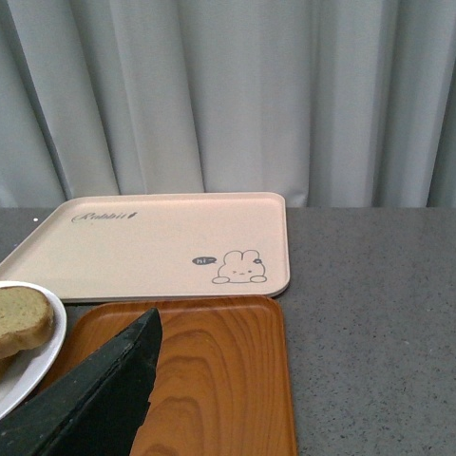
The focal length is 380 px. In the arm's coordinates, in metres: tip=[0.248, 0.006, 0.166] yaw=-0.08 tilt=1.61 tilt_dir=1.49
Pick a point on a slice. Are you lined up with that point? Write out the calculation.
Slice: at (13, 315)
Where the gripper would land if it went straight down: below the picture
Offset right in the picture ≈ -0.260 m
Offset up in the picture ≈ 0.191 m
Picture right, in the arm's axes = (cos(yaw), sin(yaw)) = (cos(-0.08), sin(-0.08)) = (0.997, -0.080)
Picture up, in the arm's axes = (-sin(yaw), cos(yaw)) = (0.080, 0.997)
Move = offset right × picture right + offset up × picture up = -0.260 × (0.997, -0.080) + 0.191 × (0.080, 0.997) = (-0.244, 0.211) m
Target = tip + move = (0.248, 0.006) + (-0.244, 0.211) = (0.004, 0.217) m
Distance to move = √((-0.244)² + 0.211²) = 0.323 m
Lined up (within 0.02 m)? 0.323 ≥ 0.02, so no
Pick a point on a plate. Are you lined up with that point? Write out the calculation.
Plate: at (29, 366)
Where the gripper would land if it went straight down: below the picture
Offset right in the picture ≈ -0.242 m
Offset up in the picture ≈ 0.165 m
Picture right, in the arm's axes = (cos(yaw), sin(yaw)) = (cos(-0.08), sin(-0.08)) = (0.997, -0.080)
Picture up, in the arm's axes = (-sin(yaw), cos(yaw)) = (0.080, 0.997)
Move = offset right × picture right + offset up × picture up = -0.242 × (0.997, -0.080) + 0.165 × (0.080, 0.997) = (-0.228, 0.184) m
Target = tip + move = (0.248, 0.006) + (-0.228, 0.184) = (0.020, 0.190) m
Distance to move = √((-0.228)² + 0.184²) = 0.293 m
Lined up (within 0.02 m)? 0.293 ≥ 0.02, so no
